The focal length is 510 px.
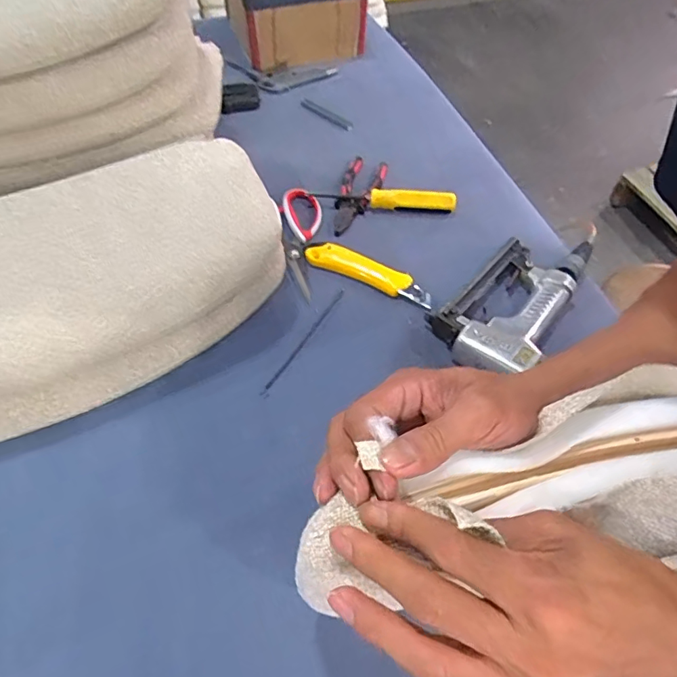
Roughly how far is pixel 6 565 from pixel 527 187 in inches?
80.95

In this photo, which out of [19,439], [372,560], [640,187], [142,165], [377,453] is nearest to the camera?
[372,560]

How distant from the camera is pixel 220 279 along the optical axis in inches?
19.05

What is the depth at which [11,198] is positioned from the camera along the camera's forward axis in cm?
52.8

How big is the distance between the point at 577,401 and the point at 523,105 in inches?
90.20

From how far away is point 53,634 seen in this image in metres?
0.413

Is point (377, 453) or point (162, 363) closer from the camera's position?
point (377, 453)

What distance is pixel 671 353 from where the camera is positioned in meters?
0.327

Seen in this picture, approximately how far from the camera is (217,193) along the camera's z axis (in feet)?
1.721

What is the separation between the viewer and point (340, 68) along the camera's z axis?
89.3 cm

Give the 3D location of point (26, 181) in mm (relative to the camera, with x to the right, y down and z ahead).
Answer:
(-373, -187, 611)

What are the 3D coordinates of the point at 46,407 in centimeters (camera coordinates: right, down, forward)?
(-27.6, 6.5, 48.4)

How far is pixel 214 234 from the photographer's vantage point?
49.6 centimetres

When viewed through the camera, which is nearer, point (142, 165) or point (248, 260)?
point (248, 260)

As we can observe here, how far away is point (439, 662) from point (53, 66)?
586mm

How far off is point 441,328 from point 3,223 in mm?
460

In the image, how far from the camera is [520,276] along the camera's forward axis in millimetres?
617

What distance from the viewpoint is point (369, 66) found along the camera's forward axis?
90.2cm

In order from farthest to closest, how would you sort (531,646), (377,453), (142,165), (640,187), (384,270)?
1. (640,187)
2. (384,270)
3. (142,165)
4. (377,453)
5. (531,646)

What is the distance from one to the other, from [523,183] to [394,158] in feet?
4.650

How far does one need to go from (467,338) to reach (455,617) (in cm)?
35.7

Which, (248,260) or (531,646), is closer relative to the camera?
(531,646)

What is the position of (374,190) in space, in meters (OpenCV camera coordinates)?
(0.047, -0.197, 0.683)
